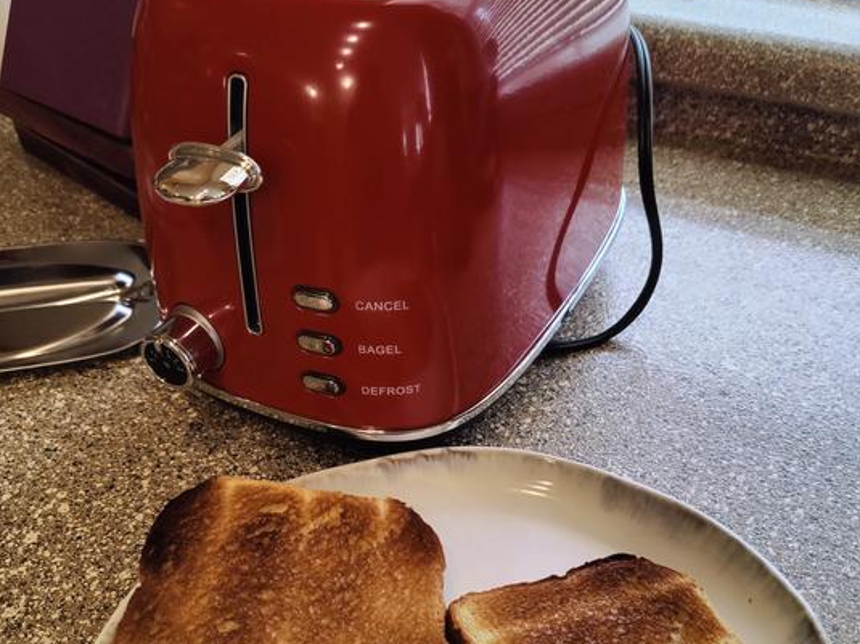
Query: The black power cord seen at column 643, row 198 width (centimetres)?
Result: roughly 0.8 centimetres
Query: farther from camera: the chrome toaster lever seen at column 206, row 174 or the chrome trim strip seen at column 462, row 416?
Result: Farther: the chrome trim strip
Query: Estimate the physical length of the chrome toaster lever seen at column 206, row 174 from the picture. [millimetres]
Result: 38 millimetres.
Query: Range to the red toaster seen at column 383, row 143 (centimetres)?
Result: Its depth is about 48.7 centimetres.
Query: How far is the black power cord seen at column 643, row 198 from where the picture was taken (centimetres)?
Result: The black power cord seen at column 643, row 198 sits about 65.5 centimetres away.
